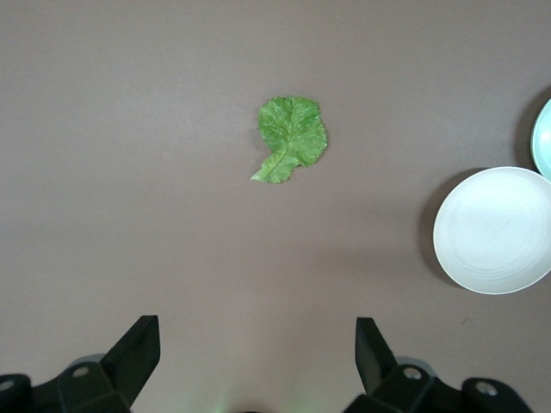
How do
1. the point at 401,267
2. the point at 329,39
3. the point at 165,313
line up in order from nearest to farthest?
1. the point at 329,39
2. the point at 401,267
3. the point at 165,313

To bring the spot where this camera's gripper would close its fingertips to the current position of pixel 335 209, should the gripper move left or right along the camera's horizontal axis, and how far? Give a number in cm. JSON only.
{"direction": "right", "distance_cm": 11.4}

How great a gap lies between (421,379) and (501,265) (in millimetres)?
611

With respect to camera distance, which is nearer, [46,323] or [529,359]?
[529,359]

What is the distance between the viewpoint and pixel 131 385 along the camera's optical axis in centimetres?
12.4

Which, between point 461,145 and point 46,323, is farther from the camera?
point 46,323

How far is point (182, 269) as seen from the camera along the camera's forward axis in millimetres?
638

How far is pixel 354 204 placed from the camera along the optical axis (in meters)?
0.602

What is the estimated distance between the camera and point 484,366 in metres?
0.636

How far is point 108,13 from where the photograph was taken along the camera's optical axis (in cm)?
57.1

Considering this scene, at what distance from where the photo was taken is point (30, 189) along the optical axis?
0.628 m

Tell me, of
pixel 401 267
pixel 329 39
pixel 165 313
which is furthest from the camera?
pixel 165 313

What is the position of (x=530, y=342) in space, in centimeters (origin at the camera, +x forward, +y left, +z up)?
(62.3, -47.5, -25.0)

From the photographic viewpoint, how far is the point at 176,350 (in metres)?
0.666

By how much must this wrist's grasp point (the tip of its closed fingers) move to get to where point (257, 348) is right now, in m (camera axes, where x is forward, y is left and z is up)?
(0.492, 0.030, -0.211)

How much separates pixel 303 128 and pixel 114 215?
388 mm

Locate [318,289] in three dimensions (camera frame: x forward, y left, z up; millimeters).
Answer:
(630, -77, -150)

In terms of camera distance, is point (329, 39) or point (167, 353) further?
point (167, 353)

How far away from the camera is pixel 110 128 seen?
1.975ft

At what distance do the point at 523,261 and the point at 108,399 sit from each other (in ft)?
2.276

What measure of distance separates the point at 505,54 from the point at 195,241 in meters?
0.624

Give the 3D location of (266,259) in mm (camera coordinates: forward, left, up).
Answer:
(626, 22, -92)

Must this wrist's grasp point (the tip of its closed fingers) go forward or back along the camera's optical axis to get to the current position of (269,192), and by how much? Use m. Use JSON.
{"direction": "forward", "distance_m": 0.442}

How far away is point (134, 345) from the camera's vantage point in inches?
5.01

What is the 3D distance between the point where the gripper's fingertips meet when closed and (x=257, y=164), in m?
0.459

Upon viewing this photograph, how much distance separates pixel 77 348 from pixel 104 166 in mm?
380

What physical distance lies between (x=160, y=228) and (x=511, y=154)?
64.1 cm
